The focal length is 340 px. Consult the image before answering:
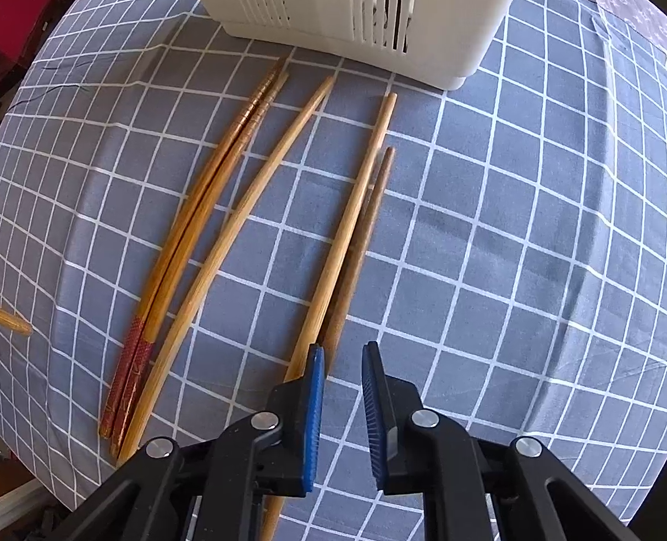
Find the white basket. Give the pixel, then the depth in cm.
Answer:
(478, 22), 8.4 cm

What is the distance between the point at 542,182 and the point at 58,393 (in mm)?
297

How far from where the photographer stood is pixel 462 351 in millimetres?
133

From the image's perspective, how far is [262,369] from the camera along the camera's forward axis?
0.461 feet

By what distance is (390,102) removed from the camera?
137 mm

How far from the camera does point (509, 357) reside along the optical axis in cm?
13.1

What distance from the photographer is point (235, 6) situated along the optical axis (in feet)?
0.386

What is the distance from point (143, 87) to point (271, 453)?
0.197m

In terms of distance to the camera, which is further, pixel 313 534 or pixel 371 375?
pixel 313 534

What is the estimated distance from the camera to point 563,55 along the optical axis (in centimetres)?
13.2

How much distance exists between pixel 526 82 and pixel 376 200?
0.108 m

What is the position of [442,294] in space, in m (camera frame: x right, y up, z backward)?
(0.045, -0.010, -0.135)

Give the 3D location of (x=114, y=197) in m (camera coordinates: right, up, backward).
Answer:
(-0.117, 0.039, -0.151)

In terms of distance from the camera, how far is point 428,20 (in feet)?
0.305

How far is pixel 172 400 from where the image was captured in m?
0.144

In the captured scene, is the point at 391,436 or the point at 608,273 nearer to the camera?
the point at 391,436

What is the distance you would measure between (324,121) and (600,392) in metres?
0.192
